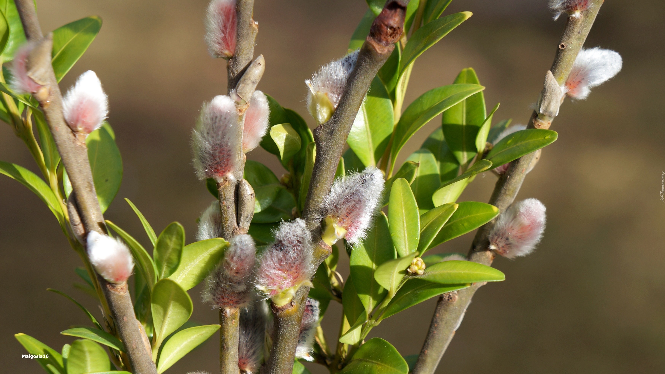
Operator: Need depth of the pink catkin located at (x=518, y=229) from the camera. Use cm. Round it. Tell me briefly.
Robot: About 13 cm from the camera.
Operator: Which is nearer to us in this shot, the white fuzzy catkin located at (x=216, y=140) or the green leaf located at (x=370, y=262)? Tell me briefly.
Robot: The white fuzzy catkin is nearer the lens.
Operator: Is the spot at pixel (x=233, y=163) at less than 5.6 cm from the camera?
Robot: no
